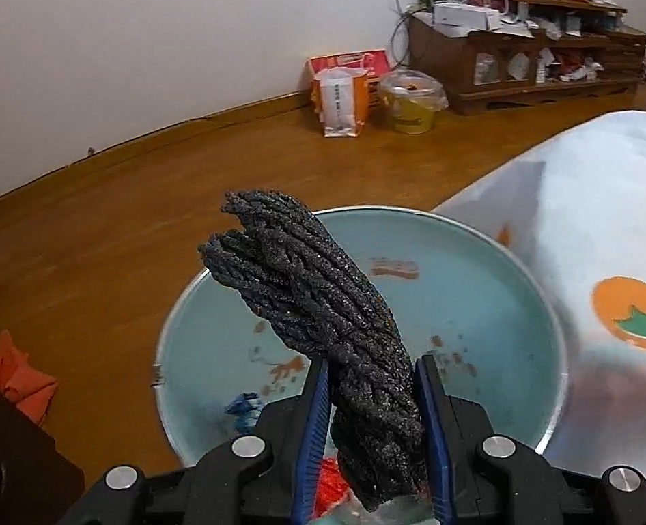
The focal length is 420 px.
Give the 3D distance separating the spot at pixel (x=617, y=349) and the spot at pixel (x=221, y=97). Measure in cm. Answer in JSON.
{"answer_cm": 197.2}
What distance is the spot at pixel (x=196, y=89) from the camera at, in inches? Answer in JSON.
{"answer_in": 69.9}
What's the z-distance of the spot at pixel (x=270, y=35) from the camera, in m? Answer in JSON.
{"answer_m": 1.715}
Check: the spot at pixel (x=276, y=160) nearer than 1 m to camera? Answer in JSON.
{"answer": false}
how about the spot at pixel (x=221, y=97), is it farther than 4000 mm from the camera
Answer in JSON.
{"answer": false}
